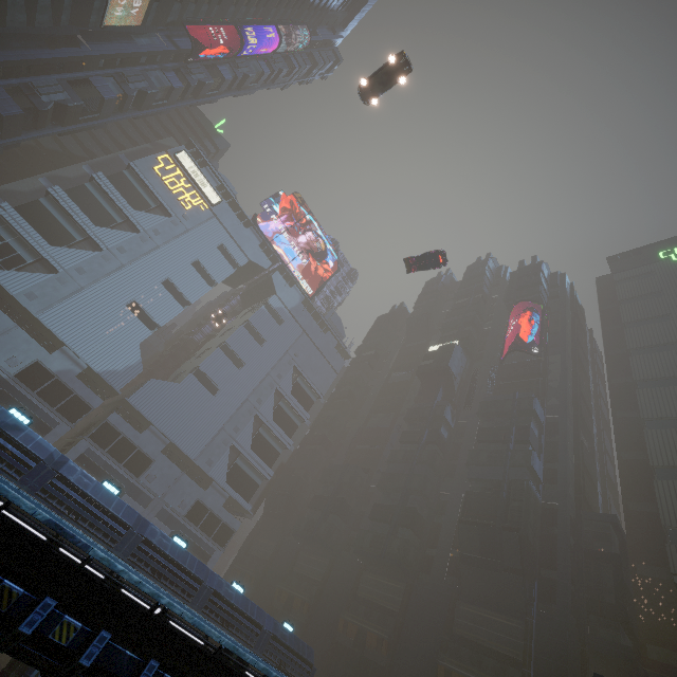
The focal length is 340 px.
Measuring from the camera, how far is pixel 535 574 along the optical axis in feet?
102

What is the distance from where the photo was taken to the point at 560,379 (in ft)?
156

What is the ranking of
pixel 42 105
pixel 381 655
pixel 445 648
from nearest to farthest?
pixel 445 648 → pixel 381 655 → pixel 42 105

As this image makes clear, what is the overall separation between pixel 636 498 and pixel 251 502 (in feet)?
163

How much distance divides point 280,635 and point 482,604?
1955 centimetres

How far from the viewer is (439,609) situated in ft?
110

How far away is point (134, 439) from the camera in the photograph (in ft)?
140

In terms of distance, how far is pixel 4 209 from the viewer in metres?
38.5

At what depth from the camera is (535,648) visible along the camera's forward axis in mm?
27453

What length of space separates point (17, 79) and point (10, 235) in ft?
56.2

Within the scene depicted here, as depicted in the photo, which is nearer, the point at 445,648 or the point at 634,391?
the point at 445,648

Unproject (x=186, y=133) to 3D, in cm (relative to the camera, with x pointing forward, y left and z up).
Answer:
(7450, 3341, 4505)

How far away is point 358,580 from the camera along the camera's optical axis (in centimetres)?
4041

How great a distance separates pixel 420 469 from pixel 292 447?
26.5 m

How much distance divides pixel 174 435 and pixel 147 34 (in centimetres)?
5624

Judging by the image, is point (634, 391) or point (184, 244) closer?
point (634, 391)

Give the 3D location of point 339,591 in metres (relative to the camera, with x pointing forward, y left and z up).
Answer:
(41.09, -0.06, -30.76)

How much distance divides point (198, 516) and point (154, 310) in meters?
29.1

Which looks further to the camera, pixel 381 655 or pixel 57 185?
pixel 57 185

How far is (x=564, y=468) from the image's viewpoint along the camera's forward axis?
37562 mm

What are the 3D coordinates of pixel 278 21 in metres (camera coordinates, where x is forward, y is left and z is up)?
(66.69, 11.77, 62.42)

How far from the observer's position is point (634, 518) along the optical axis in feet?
108

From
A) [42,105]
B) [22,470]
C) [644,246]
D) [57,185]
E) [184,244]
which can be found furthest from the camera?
[644,246]
